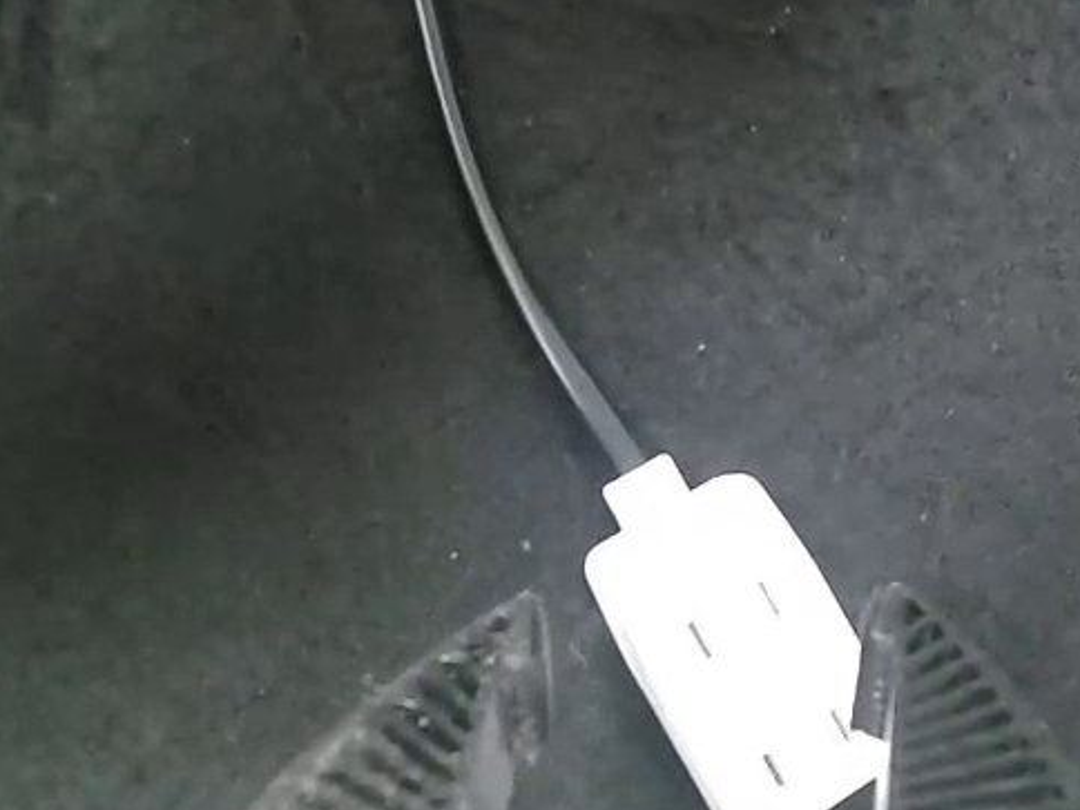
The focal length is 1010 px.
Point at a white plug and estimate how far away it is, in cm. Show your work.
Position in the image: (737, 643)
Endpoints: (638, 467), (831, 806)
Size in the image = sqrt((831 - 638)^2 + (806 - 467)^2) = 390 px
Real size ≈ 5.6 cm
Depth = focal length * real size / size in the image = 1010 * 5.6 / 390 = 14.5 cm
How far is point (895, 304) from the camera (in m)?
0.17
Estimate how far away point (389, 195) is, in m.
0.15
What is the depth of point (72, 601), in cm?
14.6
